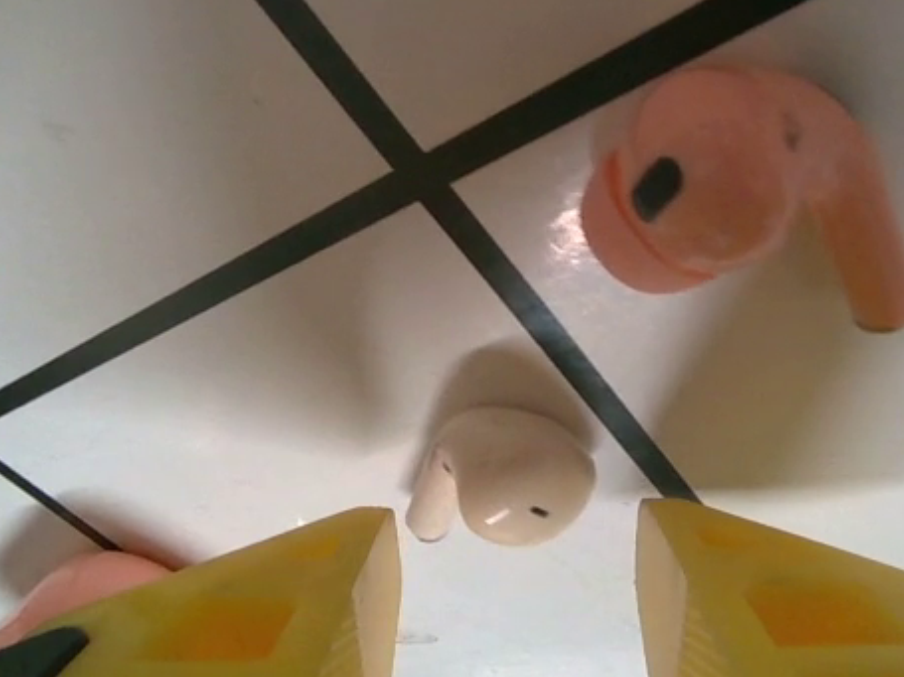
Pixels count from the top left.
the loose earbud size along longest axis: 1in.
the loose earbud camera distance: 4in.
